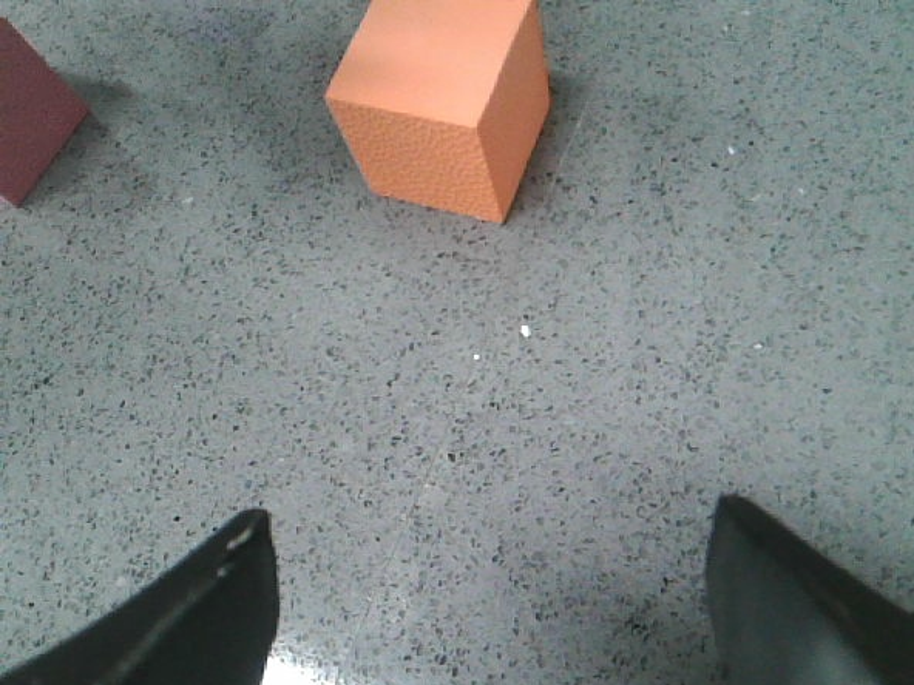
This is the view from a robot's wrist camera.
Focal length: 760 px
Operator: Camera view: the pink cube at <31, 110> left or right of the gripper?
Robot: Left
Operator: how far do the fingers have to go forward to get to the pink cube at <31, 110>
Robot: ~25.8 centimetres
Operator: What's the spacing between the jaw tips and the orange cube at <445, 99>?
Robot: ~18.9 centimetres
Operator: To point my fingers straight at the pink cube at <31, 110>, up or down in my image?
Robot: Up
